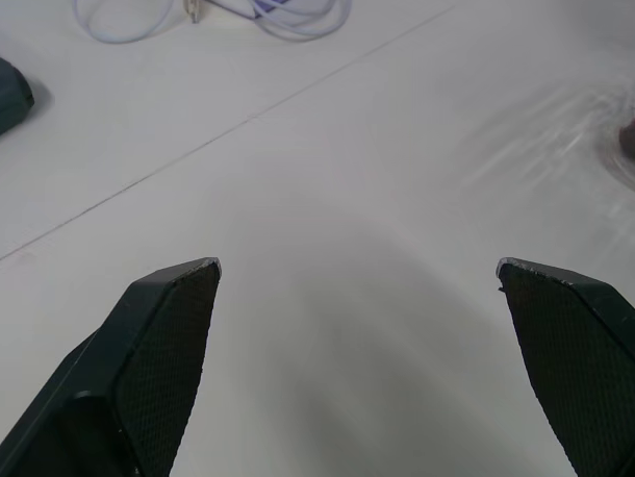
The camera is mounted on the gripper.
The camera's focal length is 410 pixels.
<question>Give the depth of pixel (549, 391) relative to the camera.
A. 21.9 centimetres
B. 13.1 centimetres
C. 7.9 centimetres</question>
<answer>C.</answer>
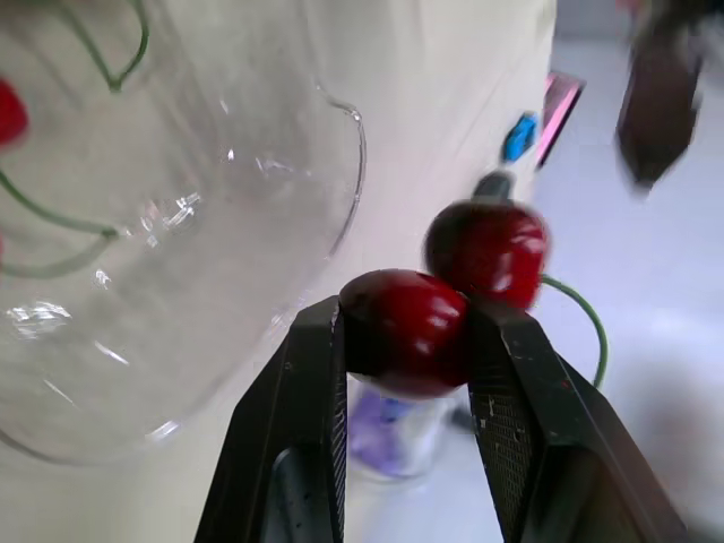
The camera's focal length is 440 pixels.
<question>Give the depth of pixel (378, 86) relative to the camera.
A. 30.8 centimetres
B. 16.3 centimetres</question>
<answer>A.</answer>
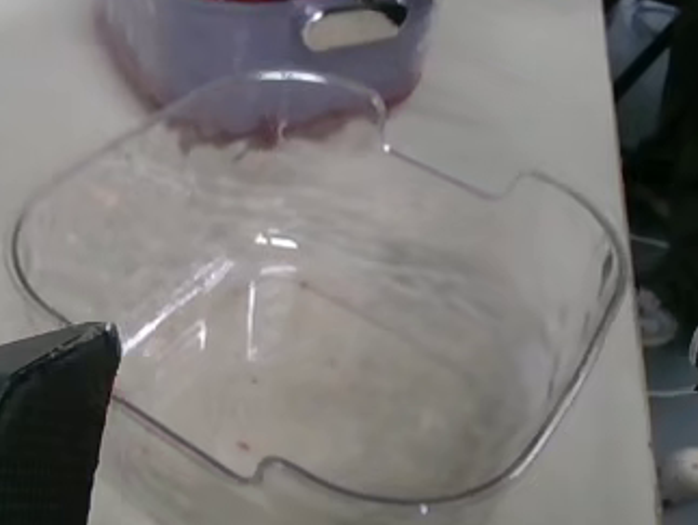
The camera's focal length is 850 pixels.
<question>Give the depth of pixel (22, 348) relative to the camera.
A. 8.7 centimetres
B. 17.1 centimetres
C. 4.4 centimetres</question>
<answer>A.</answer>
